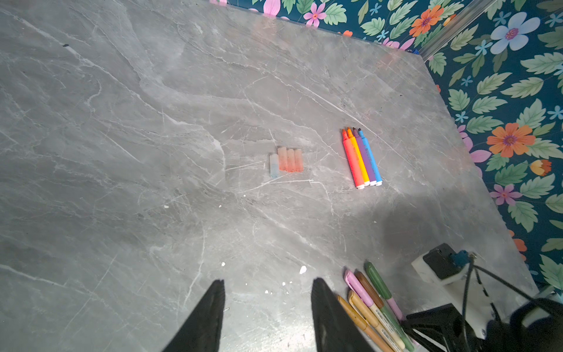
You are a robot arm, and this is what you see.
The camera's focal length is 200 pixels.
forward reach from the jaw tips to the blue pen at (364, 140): 34.7 centimetres
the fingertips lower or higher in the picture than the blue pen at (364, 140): lower
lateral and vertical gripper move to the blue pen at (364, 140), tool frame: 20.8 centimetres right, 3.2 centimetres down
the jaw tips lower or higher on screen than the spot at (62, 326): higher
